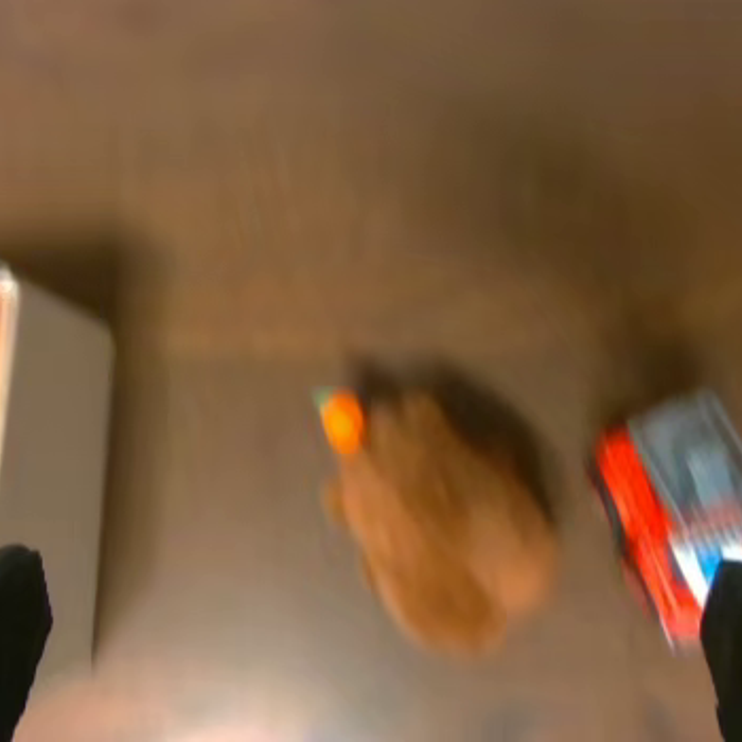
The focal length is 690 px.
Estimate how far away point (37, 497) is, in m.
0.310
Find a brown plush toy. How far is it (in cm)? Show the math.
Position in the image: (429, 499)
Endpoints: (361, 556), (506, 459)
Size in the image = sqrt((506 - 361)**2 + (556 - 459)**2) = 174 px
Real size ~ 7.9 cm
Distance = focal length * real size / size in the image = 690 * 7.9 / 174 = 31.3 cm
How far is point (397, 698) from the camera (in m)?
0.345
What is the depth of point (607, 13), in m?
0.401
